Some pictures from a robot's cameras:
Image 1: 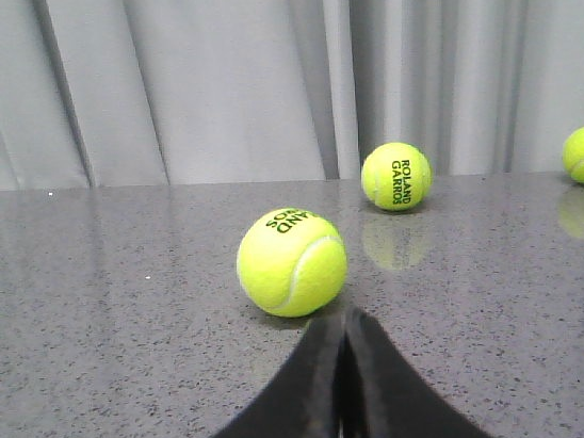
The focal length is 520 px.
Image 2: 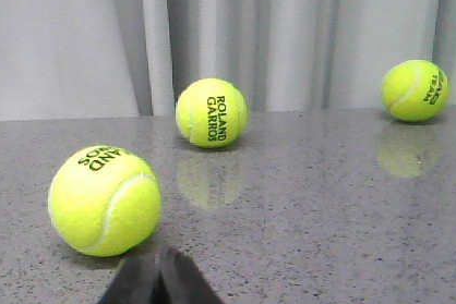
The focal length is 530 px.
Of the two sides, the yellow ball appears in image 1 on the right.
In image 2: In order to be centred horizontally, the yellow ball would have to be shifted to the right.
